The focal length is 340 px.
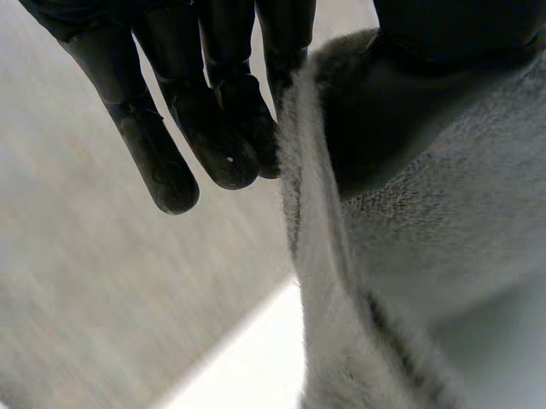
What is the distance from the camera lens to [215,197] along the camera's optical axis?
654mm

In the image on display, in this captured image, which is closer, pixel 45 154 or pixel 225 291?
pixel 45 154

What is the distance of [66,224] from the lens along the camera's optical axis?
1.827 feet

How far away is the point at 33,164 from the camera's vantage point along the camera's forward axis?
54.2cm

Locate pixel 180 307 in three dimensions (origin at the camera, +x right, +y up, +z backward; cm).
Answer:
(-17.5, -18.8, -62.7)

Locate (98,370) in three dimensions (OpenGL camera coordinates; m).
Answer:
(-0.302, -0.282, -0.572)

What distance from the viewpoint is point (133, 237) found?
0.60 metres

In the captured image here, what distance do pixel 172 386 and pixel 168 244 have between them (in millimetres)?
263

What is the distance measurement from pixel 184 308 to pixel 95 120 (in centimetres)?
37.4

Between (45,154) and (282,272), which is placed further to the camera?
(282,272)

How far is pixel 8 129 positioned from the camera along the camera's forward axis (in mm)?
531

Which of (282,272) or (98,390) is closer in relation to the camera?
(98,390)

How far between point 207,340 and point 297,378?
0.23 meters

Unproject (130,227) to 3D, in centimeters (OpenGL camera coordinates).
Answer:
(-25.4, -3.5, -59.5)

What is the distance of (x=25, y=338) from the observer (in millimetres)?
533

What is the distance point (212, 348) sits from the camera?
0.65 meters

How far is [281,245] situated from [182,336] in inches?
10.27

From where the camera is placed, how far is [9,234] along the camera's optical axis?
1.733 ft

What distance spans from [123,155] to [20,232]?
0.663ft

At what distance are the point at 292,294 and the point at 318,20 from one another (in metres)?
0.60

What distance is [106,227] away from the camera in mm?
580
